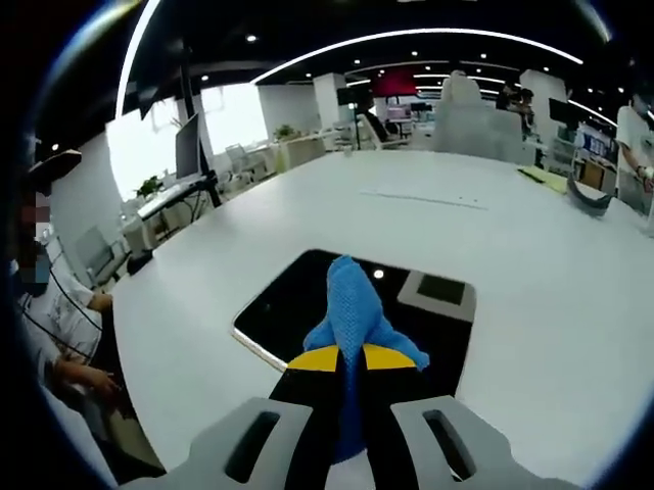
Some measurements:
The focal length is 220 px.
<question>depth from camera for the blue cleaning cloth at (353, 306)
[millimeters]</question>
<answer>123 mm from the camera.</answer>
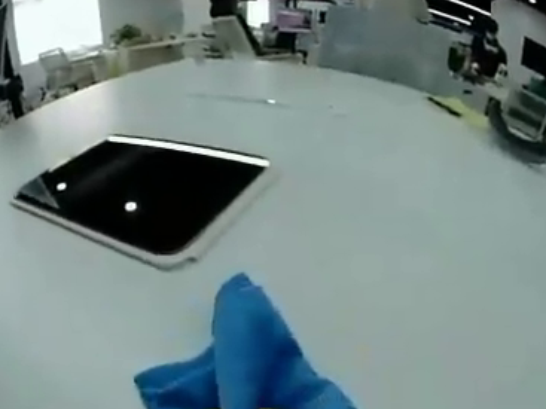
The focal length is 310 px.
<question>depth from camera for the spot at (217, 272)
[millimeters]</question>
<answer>182 mm from the camera.</answer>
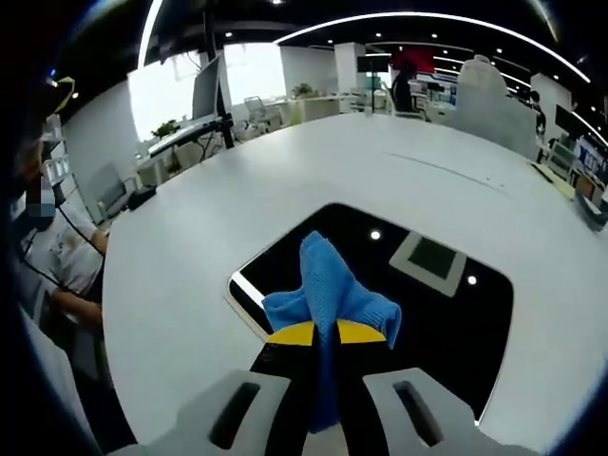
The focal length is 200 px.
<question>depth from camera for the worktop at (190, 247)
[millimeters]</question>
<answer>215 mm from the camera.</answer>
